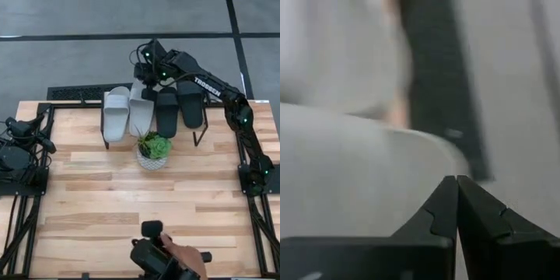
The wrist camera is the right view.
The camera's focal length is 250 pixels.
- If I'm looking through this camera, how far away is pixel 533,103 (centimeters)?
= 164.8
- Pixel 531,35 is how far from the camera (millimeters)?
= 1794
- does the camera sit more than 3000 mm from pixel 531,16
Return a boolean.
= False
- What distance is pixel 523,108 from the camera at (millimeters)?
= 1609
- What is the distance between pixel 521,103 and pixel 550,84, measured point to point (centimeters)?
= 32.9
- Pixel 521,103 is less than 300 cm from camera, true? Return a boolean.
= True
